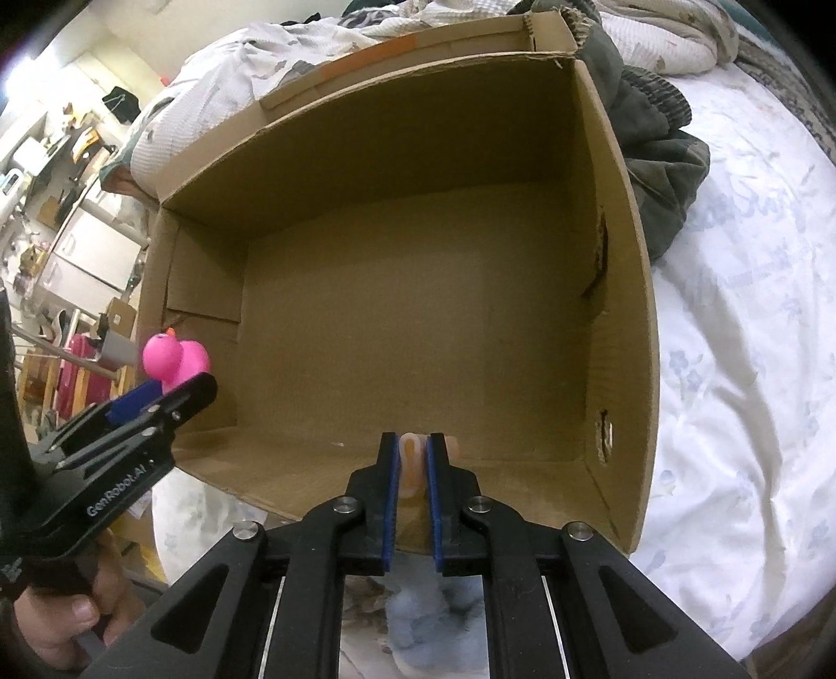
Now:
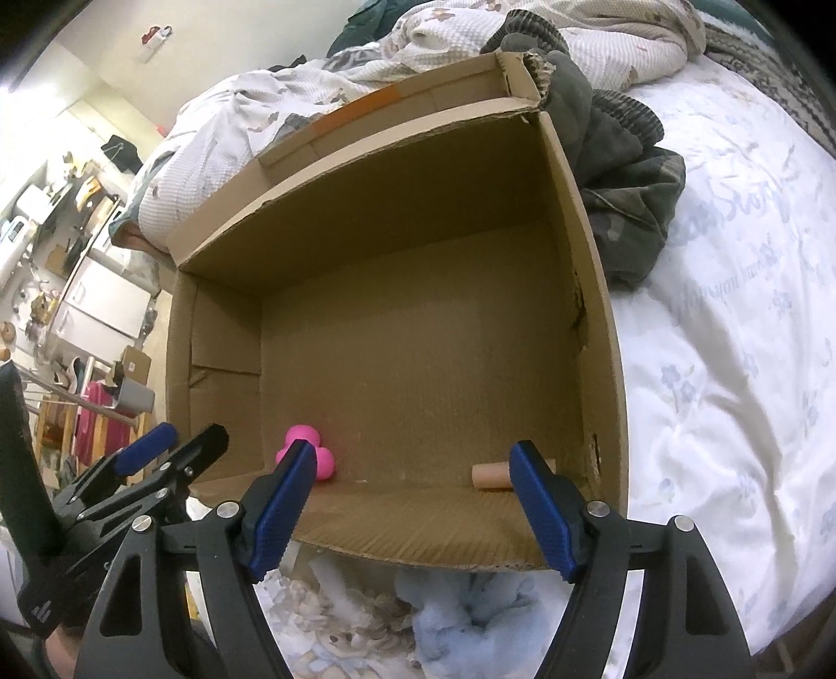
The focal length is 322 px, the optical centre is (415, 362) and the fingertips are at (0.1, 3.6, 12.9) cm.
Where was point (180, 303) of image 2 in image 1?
[159, 242]
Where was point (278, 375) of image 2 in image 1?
[258, 324]
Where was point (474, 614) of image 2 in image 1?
[453, 601]
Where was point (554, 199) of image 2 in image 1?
[580, 151]
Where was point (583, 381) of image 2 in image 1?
[592, 352]
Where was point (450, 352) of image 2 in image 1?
[445, 308]
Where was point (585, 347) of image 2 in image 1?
[605, 311]
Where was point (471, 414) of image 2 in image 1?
[463, 377]
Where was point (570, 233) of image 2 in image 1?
[599, 184]
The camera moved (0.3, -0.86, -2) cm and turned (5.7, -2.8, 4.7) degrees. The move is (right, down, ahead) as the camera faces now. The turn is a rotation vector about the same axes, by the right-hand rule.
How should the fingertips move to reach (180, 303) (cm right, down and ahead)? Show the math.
Same point in image 1: (159, 242)
Lens distortion: too large to triangulate
Depth ≈ 21.0 cm
Right of the camera ≈ -19.4 cm
Down from the camera ≈ -4.8 cm
From the fingertips = (right, down, depth) - fingertips = (-19.4, -4.8, 21.0) - (0.1, 3.6, 12.9) = (-19.5, -8.4, 8.1) cm
If I closed now, would that point be between the fingertips? no
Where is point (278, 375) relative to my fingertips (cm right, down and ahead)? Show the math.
Same point in image 1: (258, 324)
Lens distortion: small
Without the rotation = (258, 324) rotated by (-5.7, 2.8, -4.7) degrees = (277, 369)
Disparity in y = 369 - 375 = -6 px, too small to triangulate
Depth ≈ 27.7 cm
Right of the camera ≈ -12.6 cm
Down from the camera ≈ 1.2 cm
From the fingertips = (right, down, depth) - fingertips = (-12.6, 1.2, 27.7) - (0.1, 3.6, 12.9) = (-12.7, -2.4, 14.8) cm
If I closed now, would that point be between the fingertips? no
